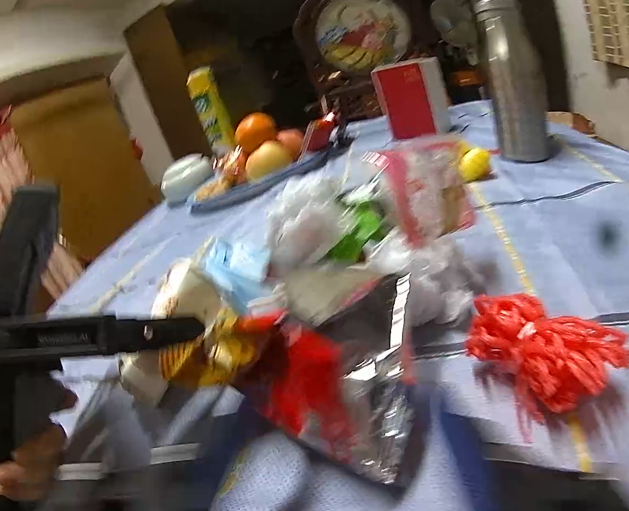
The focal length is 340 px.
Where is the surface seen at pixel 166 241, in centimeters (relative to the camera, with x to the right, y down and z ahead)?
(-25.2, -3.0, 53.8)

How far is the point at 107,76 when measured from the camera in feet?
7.011

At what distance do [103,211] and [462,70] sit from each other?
3075 millimetres

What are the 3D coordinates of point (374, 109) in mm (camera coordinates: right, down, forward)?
(122, -319, 671)

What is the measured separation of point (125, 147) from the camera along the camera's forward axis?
231.2cm

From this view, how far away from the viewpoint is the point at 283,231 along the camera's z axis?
166 mm

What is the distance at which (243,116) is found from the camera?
3165mm

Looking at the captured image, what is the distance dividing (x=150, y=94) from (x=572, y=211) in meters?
2.811

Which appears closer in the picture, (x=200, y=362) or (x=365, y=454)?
(x=365, y=454)

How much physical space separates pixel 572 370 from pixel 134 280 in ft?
1.606

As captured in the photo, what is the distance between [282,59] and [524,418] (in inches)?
197.58

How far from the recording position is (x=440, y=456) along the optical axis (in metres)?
0.112

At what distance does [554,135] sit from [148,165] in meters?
2.850

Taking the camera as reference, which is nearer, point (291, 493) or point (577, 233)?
point (291, 493)

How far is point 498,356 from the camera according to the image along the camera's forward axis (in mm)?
124

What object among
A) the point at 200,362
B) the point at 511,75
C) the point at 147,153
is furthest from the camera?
the point at 147,153

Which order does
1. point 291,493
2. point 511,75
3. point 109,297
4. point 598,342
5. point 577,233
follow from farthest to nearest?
point 109,297 > point 511,75 > point 577,233 > point 291,493 > point 598,342

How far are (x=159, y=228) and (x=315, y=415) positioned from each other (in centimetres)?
61.5

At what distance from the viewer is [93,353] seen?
130 millimetres

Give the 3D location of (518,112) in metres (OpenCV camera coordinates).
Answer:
(0.231, -0.178, 0.318)

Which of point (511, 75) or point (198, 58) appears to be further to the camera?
point (198, 58)

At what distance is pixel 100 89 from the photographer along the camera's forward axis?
2058 mm

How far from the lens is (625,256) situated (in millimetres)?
158
